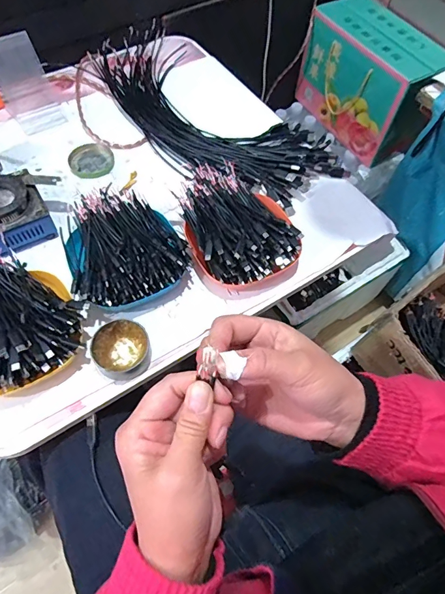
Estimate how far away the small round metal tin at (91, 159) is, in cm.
61.5
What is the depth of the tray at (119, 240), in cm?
51.0
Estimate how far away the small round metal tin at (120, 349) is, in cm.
46.0
